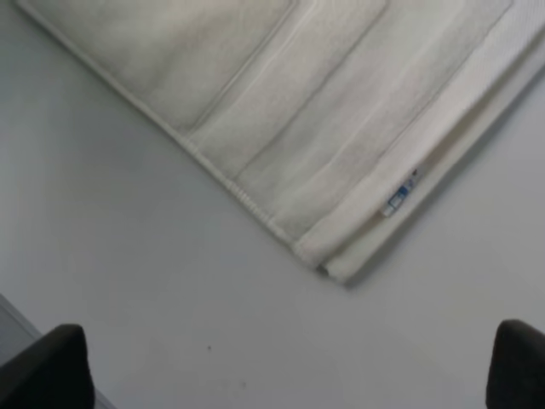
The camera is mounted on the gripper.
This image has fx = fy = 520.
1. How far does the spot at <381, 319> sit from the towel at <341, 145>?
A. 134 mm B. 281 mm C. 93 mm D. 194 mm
C.
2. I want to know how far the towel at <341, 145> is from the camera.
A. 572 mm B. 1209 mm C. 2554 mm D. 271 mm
D.
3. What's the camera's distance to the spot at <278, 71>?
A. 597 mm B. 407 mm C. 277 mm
C.
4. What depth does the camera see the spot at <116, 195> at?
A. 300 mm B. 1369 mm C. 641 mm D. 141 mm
A.
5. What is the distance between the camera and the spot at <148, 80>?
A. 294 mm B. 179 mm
A.
